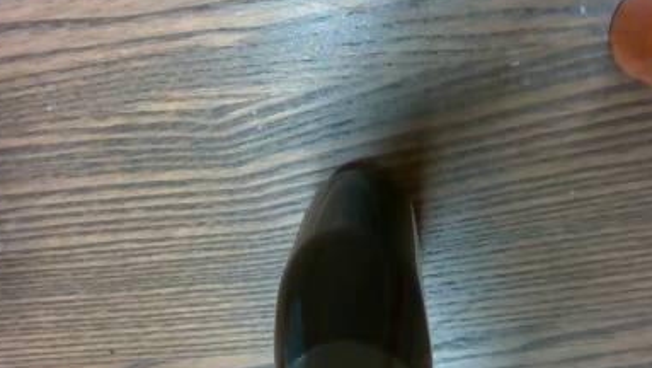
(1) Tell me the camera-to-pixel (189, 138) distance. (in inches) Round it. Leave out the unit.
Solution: 7
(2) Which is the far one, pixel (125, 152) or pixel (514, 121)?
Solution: pixel (125, 152)
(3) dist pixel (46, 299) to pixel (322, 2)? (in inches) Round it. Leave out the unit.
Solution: 6
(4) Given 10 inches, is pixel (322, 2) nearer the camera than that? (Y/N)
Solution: Y.
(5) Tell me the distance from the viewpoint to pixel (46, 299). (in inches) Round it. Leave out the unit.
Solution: 8
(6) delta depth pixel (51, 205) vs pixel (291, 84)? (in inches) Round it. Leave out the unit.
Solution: 1
